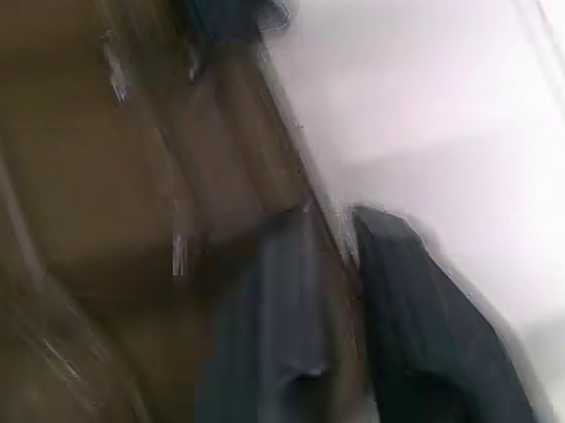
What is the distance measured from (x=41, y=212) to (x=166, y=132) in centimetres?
2.7

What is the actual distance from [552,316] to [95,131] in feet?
0.346

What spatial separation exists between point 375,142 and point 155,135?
1.78 inches

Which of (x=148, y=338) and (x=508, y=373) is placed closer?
(x=508, y=373)

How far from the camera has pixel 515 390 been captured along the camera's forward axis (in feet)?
0.208

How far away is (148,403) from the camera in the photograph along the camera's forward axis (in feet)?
0.289

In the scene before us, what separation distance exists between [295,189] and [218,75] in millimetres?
28

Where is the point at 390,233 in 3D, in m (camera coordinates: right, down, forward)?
(0.017, 0.003, 0.084)

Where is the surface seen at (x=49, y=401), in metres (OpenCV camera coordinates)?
(-0.039, 0.032, 0.085)

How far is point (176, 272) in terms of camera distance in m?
0.094

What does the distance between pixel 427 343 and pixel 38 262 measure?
0.210 ft

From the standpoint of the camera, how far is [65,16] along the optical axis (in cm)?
9.9

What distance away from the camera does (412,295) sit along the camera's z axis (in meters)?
0.073

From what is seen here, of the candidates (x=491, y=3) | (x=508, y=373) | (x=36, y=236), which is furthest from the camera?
(x=491, y=3)

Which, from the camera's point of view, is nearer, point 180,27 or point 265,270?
point 265,270

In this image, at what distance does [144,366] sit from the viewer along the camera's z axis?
89 millimetres

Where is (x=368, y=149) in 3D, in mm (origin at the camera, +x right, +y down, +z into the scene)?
(18, -13, 109)

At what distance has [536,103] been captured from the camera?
0.135 meters

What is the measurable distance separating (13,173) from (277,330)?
0.186 ft

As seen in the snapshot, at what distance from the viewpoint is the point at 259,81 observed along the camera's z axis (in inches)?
4.16

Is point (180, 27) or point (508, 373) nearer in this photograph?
point (508, 373)

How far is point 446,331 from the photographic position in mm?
69

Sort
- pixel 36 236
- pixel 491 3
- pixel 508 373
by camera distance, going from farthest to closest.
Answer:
pixel 491 3 → pixel 36 236 → pixel 508 373
